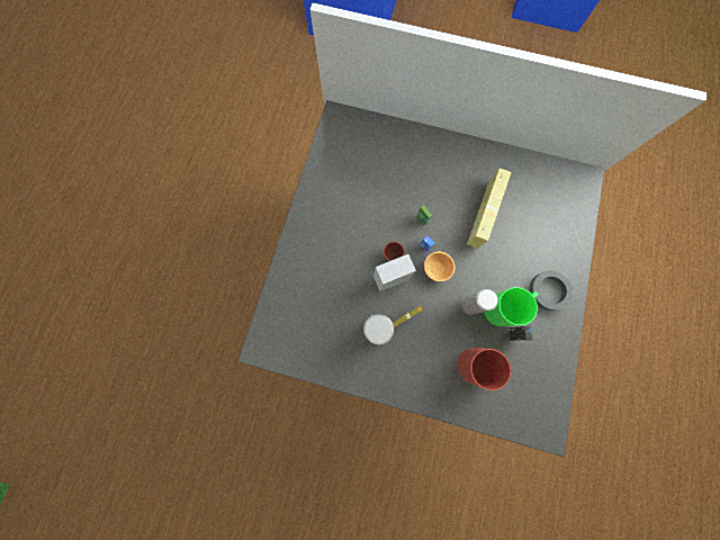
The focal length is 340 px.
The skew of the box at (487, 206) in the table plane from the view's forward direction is 22°.
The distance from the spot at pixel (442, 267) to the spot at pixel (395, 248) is 5.8 inches.
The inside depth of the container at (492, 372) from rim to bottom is 4.5 inches.
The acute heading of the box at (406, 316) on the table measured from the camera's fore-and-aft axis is 59°.
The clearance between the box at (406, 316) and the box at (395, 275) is 3.2 inches.
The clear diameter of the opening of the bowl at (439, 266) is 3.0 inches.
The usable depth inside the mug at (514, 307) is 4.3 inches.
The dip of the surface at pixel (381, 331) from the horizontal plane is 0°.
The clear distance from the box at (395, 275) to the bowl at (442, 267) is 1.8 inches.
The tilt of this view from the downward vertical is 12°.
